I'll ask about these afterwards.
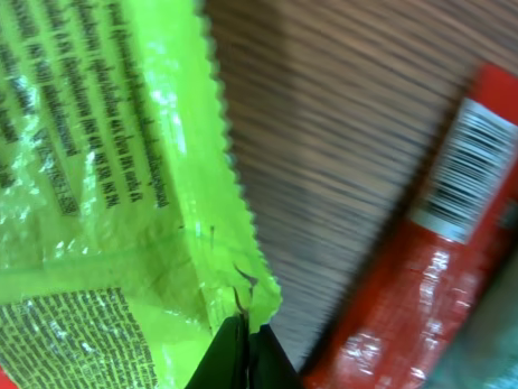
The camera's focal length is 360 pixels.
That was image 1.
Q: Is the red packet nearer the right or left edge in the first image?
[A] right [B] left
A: A
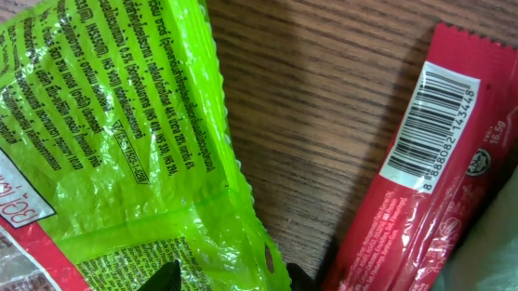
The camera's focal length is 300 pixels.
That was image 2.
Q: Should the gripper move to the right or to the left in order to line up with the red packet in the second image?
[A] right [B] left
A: A
